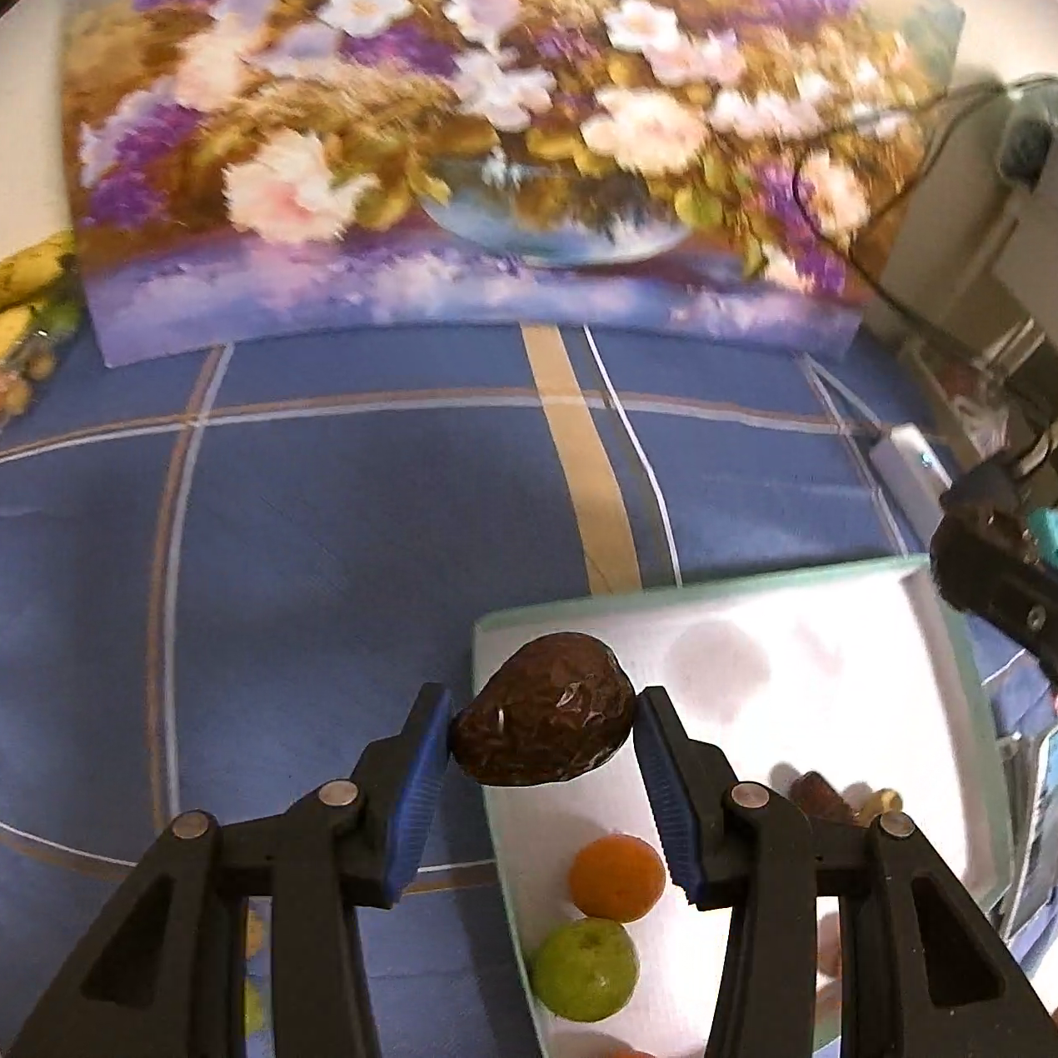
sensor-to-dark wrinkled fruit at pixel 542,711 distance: 106mm
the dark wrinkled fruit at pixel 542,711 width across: 43mm
